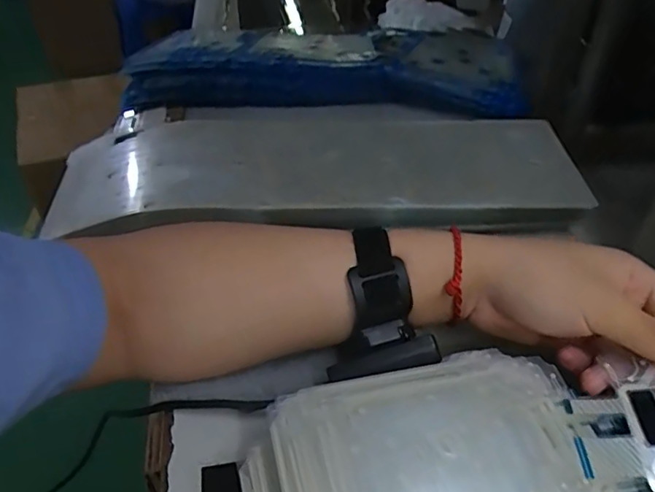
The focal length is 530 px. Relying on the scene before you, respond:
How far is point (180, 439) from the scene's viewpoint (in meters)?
0.326

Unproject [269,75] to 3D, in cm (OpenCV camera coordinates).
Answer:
(-6.9, -20.3, 63.1)

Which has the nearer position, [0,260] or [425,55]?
[0,260]

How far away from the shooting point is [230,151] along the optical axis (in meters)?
0.447

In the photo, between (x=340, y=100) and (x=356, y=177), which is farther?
(x=340, y=100)

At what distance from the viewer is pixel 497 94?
580mm

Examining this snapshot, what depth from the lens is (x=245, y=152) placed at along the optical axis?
0.447 meters

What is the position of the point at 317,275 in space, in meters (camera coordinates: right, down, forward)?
(-0.006, 0.018, 0.326)

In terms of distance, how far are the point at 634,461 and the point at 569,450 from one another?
0.030 m

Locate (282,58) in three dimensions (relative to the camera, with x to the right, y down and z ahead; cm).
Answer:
(-5.3, -22.3, 62.6)

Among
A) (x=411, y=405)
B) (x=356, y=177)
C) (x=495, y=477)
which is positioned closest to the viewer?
(x=495, y=477)

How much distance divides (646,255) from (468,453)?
0.751 ft

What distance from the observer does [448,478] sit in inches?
10.00

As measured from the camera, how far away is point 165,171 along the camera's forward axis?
0.439 m

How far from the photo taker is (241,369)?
350 mm

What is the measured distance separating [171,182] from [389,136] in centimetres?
19.8

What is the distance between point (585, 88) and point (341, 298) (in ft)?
1.101

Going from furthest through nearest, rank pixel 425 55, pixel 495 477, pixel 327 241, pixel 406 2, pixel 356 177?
pixel 406 2 > pixel 425 55 > pixel 356 177 > pixel 327 241 > pixel 495 477

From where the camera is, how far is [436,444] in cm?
26.5

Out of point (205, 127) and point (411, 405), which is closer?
point (411, 405)

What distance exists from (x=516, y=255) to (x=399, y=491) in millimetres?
150

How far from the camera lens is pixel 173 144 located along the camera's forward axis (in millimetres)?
454

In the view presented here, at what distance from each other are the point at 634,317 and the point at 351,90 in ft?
1.430
